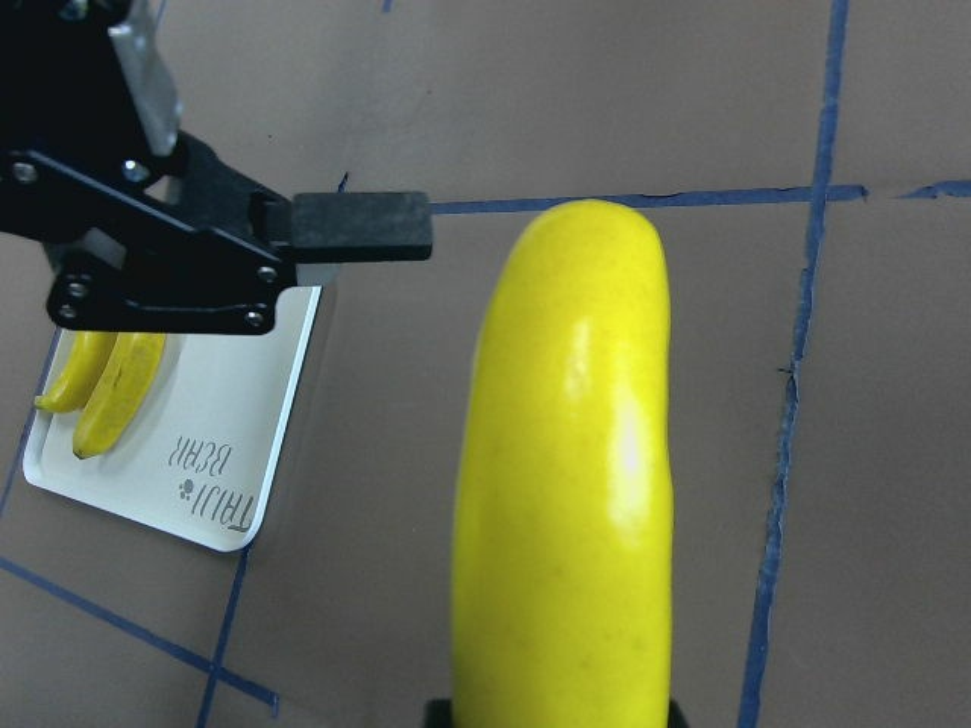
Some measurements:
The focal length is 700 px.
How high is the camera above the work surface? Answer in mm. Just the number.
423

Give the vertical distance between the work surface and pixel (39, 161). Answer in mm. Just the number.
343

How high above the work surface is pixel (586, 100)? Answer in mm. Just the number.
0

